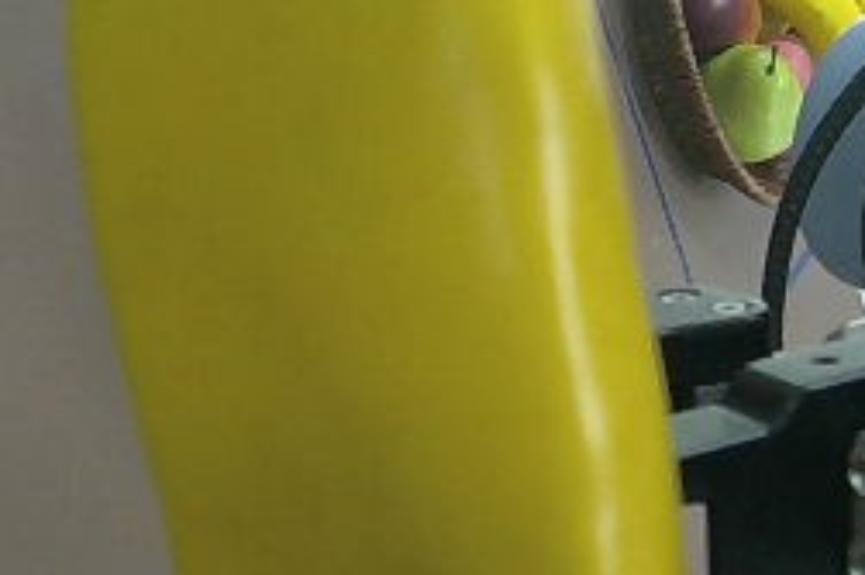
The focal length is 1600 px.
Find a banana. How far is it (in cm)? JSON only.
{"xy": [356, 194], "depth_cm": 12.1}
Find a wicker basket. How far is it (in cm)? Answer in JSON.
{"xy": [656, 12], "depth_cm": 101.6}
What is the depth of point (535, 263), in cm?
12.6
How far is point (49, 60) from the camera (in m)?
0.536
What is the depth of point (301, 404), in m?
0.126
